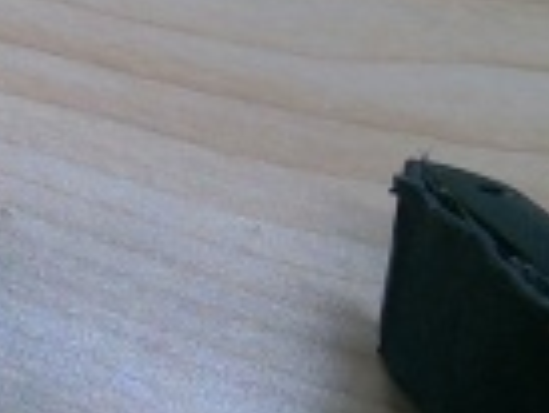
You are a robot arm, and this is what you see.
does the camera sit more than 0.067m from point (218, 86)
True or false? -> true
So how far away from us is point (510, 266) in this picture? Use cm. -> 8.2cm
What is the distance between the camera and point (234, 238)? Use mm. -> 120mm
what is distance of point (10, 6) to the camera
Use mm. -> 137mm
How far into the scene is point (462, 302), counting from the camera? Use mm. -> 88mm
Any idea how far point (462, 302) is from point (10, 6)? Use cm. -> 8.8cm
